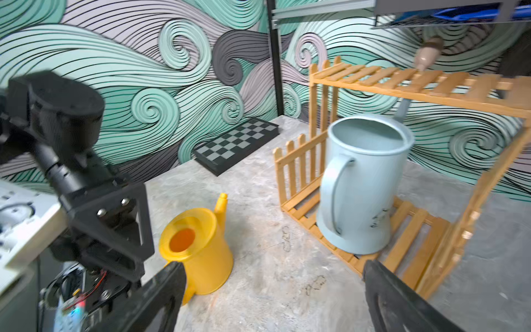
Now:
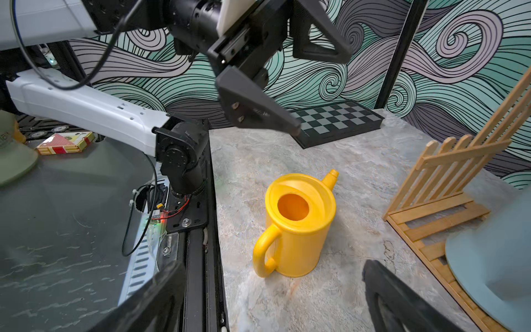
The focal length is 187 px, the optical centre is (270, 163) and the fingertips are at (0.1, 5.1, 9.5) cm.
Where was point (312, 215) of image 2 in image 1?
[198, 238]
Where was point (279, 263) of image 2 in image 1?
[196, 287]
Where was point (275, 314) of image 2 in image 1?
[199, 330]
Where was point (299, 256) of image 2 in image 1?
[207, 274]
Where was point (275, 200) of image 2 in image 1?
[166, 243]
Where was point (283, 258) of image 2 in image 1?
[197, 282]
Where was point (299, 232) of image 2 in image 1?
[187, 258]
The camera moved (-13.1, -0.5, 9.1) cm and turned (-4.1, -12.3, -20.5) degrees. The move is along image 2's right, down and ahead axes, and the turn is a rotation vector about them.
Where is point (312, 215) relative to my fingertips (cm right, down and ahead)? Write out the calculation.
Same point in image 1: (198, 238)
Lens distortion: small
Without the rotation = (198, 238) rotated by (4.1, 12.3, 20.5) degrees = (224, 198)
Disparity in x = 224 - 312 = -88 px
Pixels from centre = 224 - 270 = -46 px
Depth = (focal length * move right - pixels from centre * move ahead) / disparity = (187 * (-13.1) - (-46) * 9.1) / (-88) = (-2449.7 - (-418.6)) / (-88) = -2031.1 / (-88) = 23.1 cm
Right of the camera: about 5.3 cm
Down from the camera: about 6.0 cm
Offset = (right, down, depth) - fingertips = (5.3, 6.0, 23.1) - (0.1, 5.1, 9.5) = (5.2, 0.9, 13.6) cm
Between the fingers? no
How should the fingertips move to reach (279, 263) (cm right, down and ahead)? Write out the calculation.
Same point in image 1: (196, 287)
Lens distortion: small
Without the rotation = (196, 287) rotated by (4.1, 12.3, 20.5) degrees = (209, 238)
Disparity in x = 209 - 279 = -70 px
Pixels from centre = 209 - 270 = -61 px
Depth = (focal length * move right - pixels from centre * move ahead) / disparity = (187 * (-13.1) - (-61) * 9.1) / (-70) = (-2449.7 - (-555.1)) / (-70) = -1894.6 / (-70) = 27.1 cm
Right of the camera: about 1.4 cm
Down from the camera: about 13.6 cm
Offset = (right, down, depth) - fingertips = (1.4, 13.6, 27.1) - (0.1, 5.1, 9.5) = (1.3, 8.5, 17.6) cm
Between the fingers? no
